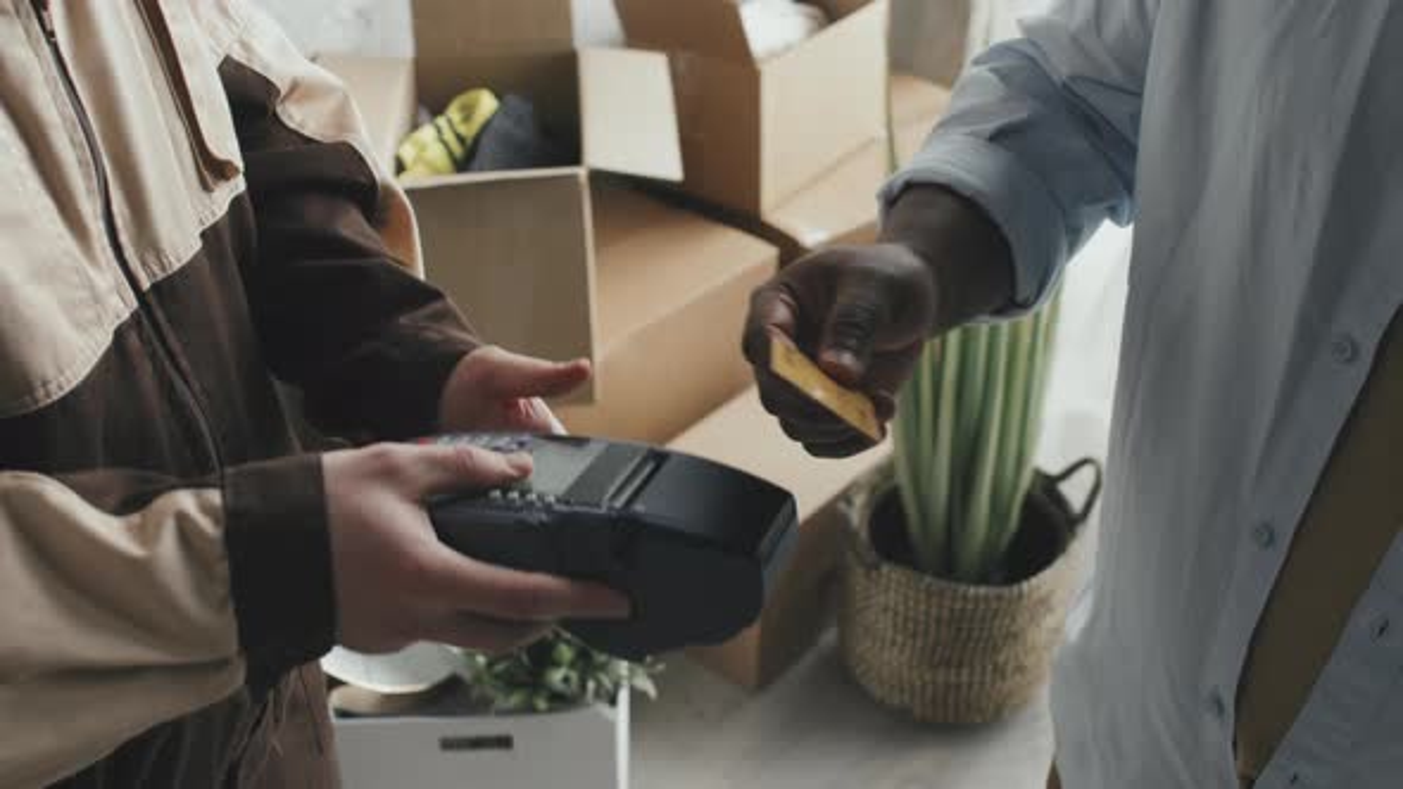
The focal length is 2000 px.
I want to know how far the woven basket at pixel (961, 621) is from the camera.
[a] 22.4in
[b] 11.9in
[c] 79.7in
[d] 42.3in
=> c
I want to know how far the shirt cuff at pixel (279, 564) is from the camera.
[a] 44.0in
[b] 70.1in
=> a
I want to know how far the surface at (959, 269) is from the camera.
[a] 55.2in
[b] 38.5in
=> a
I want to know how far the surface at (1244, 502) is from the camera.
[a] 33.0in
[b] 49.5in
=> b
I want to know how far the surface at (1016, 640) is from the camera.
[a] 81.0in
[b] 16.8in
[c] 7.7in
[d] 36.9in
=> a
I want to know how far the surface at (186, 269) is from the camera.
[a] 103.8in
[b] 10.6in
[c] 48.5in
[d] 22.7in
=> c
